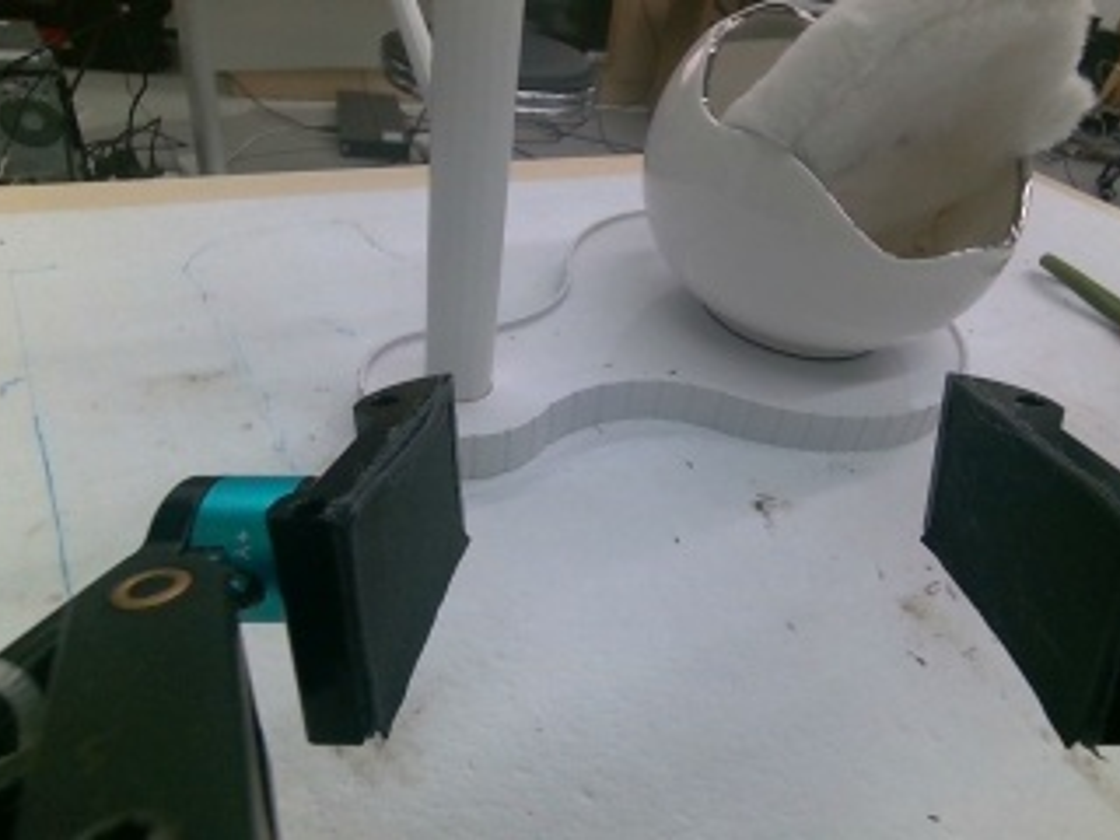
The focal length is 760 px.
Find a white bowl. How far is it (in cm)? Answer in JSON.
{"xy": [792, 274], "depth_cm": 24.0}
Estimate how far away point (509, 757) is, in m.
0.16
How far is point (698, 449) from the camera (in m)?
0.25
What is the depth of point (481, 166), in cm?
18.8
